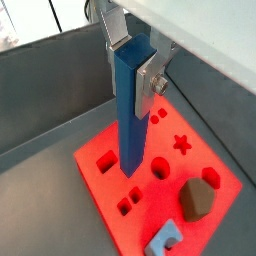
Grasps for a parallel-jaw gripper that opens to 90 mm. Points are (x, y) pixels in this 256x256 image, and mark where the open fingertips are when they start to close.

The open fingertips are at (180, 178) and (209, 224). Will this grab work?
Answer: Yes

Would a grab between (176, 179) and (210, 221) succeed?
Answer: Yes

